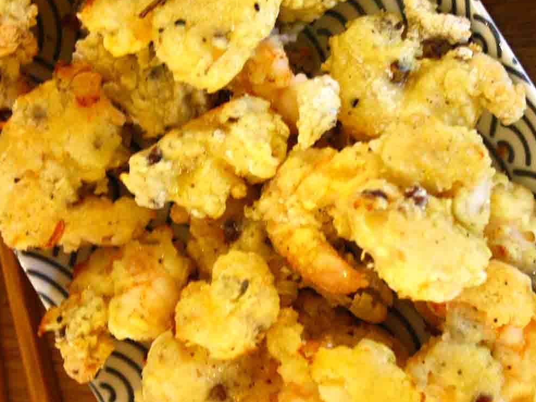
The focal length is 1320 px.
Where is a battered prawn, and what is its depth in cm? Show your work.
Position in the image: (385, 212)
Endpoints: (259, 215), (487, 210)
Size in pixels = sqrt((487 - 259)**2 + (215 - 210)**2) = 228 px
Physical size ~ 6.3 cm
Distance = focal length * physical size / size in pixels = 1320 * 6.3 / 228 = 36.5 cm
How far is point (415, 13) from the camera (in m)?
0.387
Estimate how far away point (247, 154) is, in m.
0.372
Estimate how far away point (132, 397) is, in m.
0.413
